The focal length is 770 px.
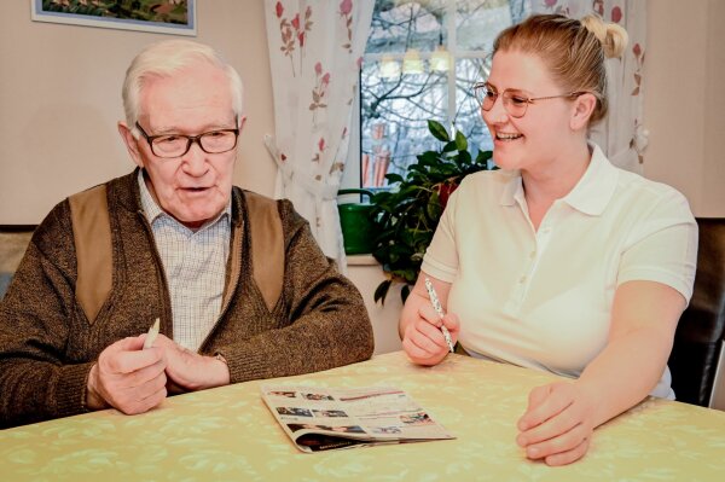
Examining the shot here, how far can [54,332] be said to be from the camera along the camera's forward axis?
149cm

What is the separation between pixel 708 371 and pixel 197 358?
96cm

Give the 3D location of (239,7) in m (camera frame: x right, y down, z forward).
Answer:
(-0.48, -0.91, 3.04)

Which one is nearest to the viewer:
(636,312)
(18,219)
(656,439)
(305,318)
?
(656,439)

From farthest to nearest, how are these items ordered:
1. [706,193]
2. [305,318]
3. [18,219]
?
1. [706,193]
2. [18,219]
3. [305,318]

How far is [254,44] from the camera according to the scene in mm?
3068

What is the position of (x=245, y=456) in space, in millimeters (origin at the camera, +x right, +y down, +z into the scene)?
(-154, 285, 1025)

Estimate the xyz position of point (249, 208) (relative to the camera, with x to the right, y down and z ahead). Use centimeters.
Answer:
(-26, -7, 175)

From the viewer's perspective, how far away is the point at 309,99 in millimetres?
3055

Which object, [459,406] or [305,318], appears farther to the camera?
[305,318]

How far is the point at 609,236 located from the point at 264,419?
2.53ft

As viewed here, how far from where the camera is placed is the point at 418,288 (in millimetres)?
1795

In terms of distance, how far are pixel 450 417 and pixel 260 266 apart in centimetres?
64

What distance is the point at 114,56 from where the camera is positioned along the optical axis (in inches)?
111

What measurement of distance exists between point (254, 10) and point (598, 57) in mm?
1756

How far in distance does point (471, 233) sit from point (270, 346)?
55 centimetres

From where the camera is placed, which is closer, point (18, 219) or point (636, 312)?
point (636, 312)

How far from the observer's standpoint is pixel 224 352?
1438 millimetres

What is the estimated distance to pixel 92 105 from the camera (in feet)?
9.21

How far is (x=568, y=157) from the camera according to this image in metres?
1.63

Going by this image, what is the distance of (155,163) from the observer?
62.4 inches

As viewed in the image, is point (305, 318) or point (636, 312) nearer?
point (636, 312)

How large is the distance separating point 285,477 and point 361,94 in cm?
260
